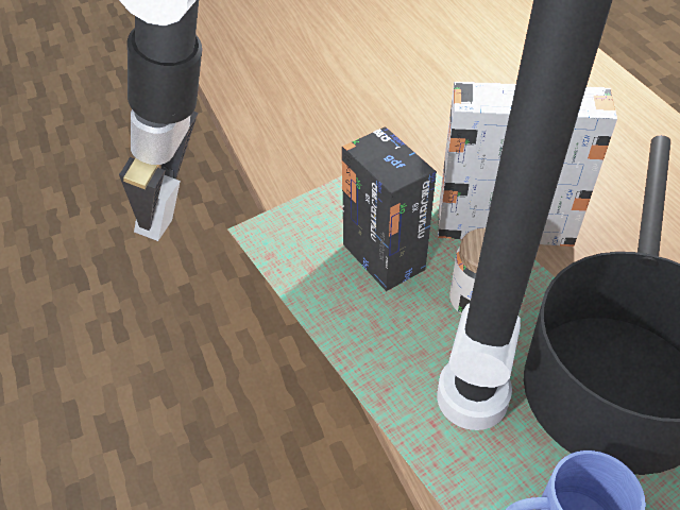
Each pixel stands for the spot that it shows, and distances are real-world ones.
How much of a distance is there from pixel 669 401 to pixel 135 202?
589 millimetres

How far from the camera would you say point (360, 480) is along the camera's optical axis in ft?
4.92

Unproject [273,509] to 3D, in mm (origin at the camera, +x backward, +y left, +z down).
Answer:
(-1463, 135, 515)

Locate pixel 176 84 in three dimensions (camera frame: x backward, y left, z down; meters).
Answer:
(-0.546, 0.124, -0.129)

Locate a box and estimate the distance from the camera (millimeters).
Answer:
(387, 206), 788 millimeters

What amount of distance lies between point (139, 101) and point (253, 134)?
1.770ft

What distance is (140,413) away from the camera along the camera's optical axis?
160.9 cm

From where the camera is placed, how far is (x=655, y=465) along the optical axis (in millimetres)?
721

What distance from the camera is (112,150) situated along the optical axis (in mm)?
2205

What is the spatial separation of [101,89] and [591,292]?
201.4cm

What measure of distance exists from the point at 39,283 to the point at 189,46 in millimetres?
1507

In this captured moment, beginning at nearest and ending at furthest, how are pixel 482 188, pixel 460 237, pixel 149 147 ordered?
pixel 149 147, pixel 482 188, pixel 460 237

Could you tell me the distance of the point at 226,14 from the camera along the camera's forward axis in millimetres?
1325

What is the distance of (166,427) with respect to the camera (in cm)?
158.6

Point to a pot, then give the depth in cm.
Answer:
(639, 350), 82.8 cm

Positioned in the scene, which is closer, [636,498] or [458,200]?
[636,498]

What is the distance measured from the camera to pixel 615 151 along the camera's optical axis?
1.06m

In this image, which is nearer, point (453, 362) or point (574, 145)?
point (453, 362)

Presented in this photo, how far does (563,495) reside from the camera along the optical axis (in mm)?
718
